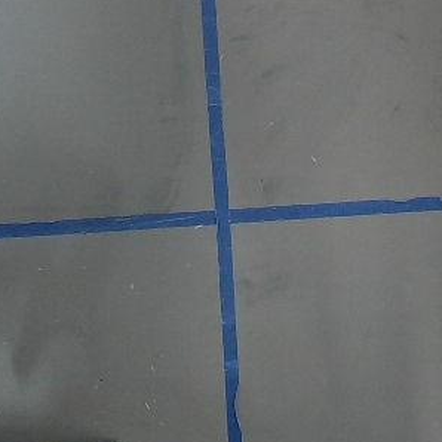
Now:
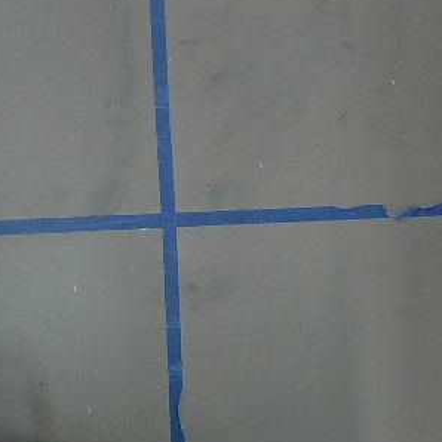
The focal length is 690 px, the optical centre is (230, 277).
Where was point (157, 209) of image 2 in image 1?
[211, 206]
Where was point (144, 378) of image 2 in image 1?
[201, 375]
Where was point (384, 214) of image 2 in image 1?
[441, 206]
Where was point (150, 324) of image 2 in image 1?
[206, 320]
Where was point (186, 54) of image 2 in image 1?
[237, 50]
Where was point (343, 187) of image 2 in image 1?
[398, 180]
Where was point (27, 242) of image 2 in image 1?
[84, 241]
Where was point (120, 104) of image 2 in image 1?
[173, 103]
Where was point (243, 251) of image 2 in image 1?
[298, 246]
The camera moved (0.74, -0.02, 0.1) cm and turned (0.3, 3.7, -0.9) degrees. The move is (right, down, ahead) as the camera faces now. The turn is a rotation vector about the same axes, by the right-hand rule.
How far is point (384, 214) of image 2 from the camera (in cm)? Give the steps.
Same point in image 1: (441, 206)
Lens distortion: small
With the camera's turn undone = (441, 206) rotated by (-0.3, -3.7, 0.9) degrees = (394, 214)
Parallax in x = 394 − 384 = 10 px
Pixels from centre = 394 − 230 = 164 px
Depth = (focal length × move right − pixels from centre × move ahead) / parallax = (690 × 0.74 − 164 × 0.1) / 10 = (510.6 − 16.4) / 10 = 494.2 / 10 = 49.4 cm
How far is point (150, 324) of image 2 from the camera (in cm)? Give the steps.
Same point in image 1: (206, 320)
Lens distortion: small
With the camera's turn undone = (206, 320) rotated by (-0.3, -3.7, 0.9) degrees = (161, 323)
Parallax in x = 161 − 150 = 11 px
Pixels from centre = 161 − 230 = -69 px
Depth = (focal length × move right − pixels from centre × move ahead) / parallax = (690 × 0.74 − (-69) × 0.1) / 11 = (510.6 − (-6.9)) / 11 = 517.5 / 11 = 47.0 cm
